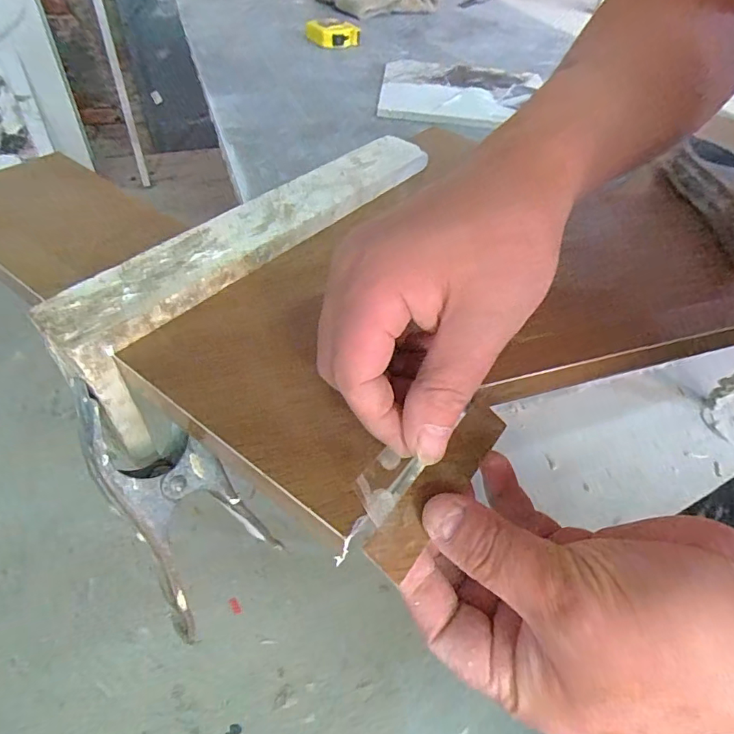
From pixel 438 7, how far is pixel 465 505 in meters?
0.94

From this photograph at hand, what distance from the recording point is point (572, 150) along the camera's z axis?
0.19 m

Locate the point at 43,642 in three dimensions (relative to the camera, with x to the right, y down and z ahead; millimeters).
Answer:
(-544, 463, 801)

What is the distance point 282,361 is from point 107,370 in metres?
0.09

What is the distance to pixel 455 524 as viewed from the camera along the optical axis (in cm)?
18.2

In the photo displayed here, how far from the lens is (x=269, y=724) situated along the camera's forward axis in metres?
0.78

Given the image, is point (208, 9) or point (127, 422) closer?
point (127, 422)

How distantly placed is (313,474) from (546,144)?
0.16 m

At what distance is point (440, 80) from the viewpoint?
56.0cm

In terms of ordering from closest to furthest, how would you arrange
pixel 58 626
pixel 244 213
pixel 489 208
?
1. pixel 489 208
2. pixel 244 213
3. pixel 58 626

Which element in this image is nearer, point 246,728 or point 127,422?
point 127,422

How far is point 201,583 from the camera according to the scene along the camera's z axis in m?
0.90

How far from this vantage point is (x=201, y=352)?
0.24 meters

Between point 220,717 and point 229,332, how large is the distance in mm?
802

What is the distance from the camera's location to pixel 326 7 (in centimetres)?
78.1

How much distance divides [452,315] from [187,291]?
152 millimetres

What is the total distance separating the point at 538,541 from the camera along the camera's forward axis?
6.69 inches

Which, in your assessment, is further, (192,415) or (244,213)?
(244,213)

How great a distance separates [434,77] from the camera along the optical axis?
1.851 feet

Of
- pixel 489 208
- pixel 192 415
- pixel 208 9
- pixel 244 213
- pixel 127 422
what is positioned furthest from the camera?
pixel 208 9

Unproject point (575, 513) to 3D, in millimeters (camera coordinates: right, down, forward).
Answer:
(471, 330, 1075)

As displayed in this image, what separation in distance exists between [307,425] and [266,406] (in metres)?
0.02

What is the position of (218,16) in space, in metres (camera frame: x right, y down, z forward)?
(-0.225, -0.530, 0.719)
